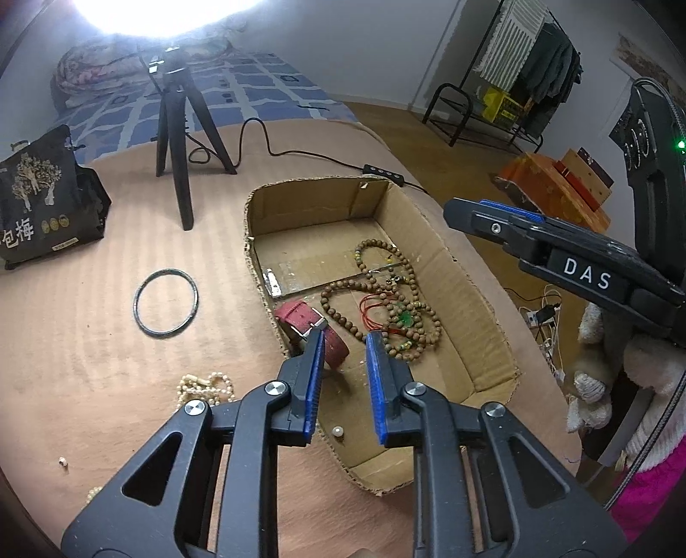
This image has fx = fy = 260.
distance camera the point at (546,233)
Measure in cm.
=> approximately 7.8 cm
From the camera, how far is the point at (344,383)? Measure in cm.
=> approximately 20.3 cm
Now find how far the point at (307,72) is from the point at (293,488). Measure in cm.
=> approximately 175.0 cm
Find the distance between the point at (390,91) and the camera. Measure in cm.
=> approximately 158.2 cm
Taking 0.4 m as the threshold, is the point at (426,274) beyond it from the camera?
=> no
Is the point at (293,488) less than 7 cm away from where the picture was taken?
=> no
